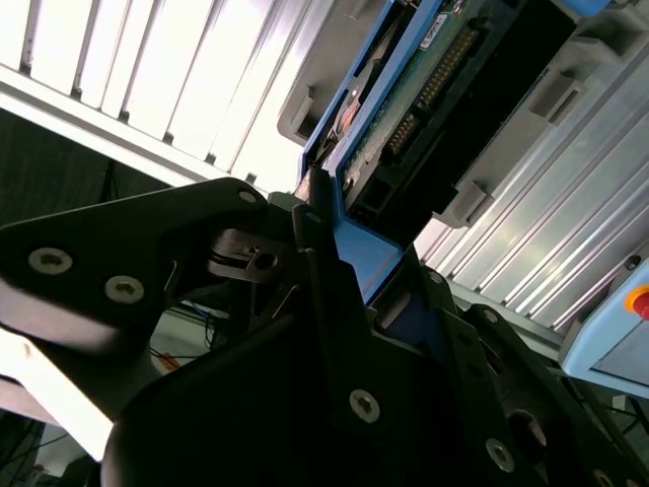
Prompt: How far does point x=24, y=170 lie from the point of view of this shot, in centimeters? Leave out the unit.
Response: 119.9

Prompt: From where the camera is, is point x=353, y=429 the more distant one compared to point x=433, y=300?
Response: No

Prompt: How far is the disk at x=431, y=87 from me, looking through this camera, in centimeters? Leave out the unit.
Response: 11.7

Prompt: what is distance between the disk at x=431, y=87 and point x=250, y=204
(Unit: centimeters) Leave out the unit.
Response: 6.3

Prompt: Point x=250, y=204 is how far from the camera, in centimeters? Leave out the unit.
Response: 10.8

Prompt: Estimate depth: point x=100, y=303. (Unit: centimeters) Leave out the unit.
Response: 6.6

